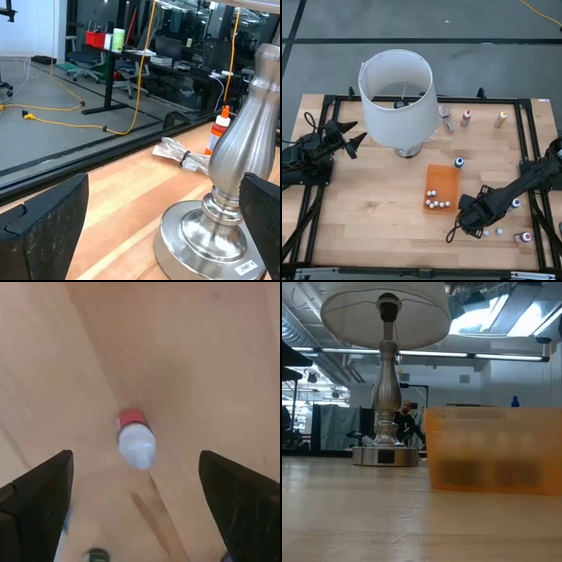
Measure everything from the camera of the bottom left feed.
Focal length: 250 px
What's the horizontal offset of the small red bottle located at (x=135, y=440) from the tool tip in this view? (Unit: mm) Digits only. Positive means right. -3
How far away does the small red bottle located at (x=135, y=440) sit from the point where this was shot? (Unit: mm) Digits only. 117
